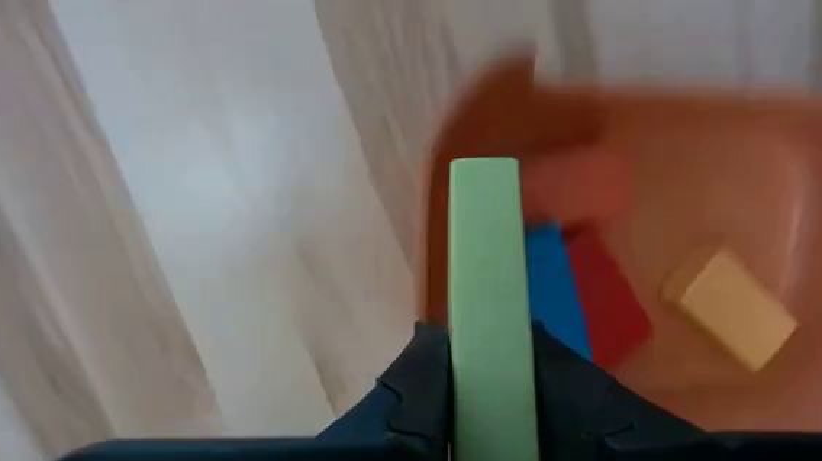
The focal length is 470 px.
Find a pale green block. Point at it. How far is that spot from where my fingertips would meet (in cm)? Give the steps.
Where the fingertips would meet: pixel (478, 347), depth ≈ 11.0 cm
Pale green block: pixel (496, 448), depth ≈ 7.5 cm
Forward = object depth - fingertip depth = 7.5 - 11.0 = -3.5 cm
Right of the fingertips ≈ 0.0 cm
Down from the fingertips ≈ 1.0 cm
Total distance = sqrt(forward^2 + right^2 + down^2) = sqrt((-3.5)^2 + 0.0^2 + 1.0^2) = 3.6 cm
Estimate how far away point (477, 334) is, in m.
0.08
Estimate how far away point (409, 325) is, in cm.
20.6
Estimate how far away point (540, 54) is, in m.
0.19
